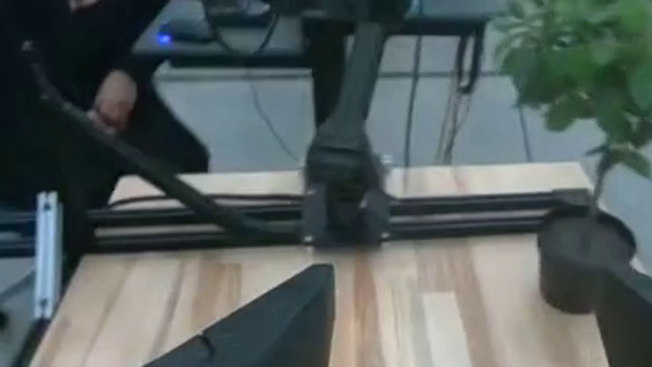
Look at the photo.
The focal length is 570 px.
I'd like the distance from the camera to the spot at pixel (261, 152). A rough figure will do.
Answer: 246 cm
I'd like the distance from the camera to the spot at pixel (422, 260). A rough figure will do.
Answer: 78 cm
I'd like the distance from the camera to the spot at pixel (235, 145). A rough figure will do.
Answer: 250 cm
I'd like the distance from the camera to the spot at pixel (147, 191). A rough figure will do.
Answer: 92 cm
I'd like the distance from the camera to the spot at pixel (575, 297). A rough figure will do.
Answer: 66 cm
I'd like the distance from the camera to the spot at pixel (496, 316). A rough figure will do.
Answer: 69 cm
